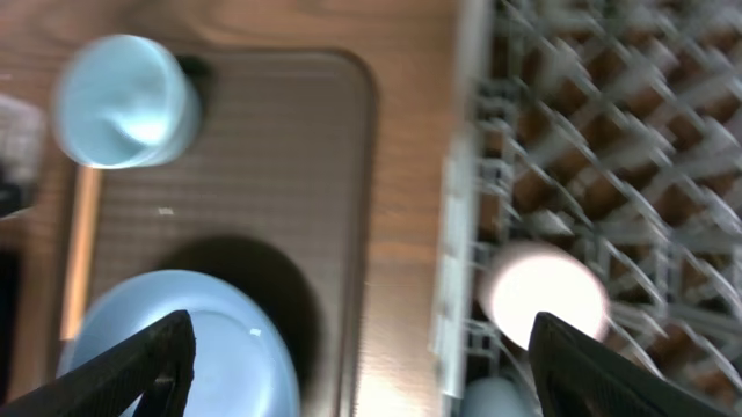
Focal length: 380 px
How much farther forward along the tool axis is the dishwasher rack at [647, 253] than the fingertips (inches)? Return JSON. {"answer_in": 7}
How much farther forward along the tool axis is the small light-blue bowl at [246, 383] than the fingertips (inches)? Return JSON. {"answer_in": 6}
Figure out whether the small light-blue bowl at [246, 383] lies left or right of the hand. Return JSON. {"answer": "left"}
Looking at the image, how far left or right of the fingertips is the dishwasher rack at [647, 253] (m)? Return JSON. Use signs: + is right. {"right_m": 0.21}
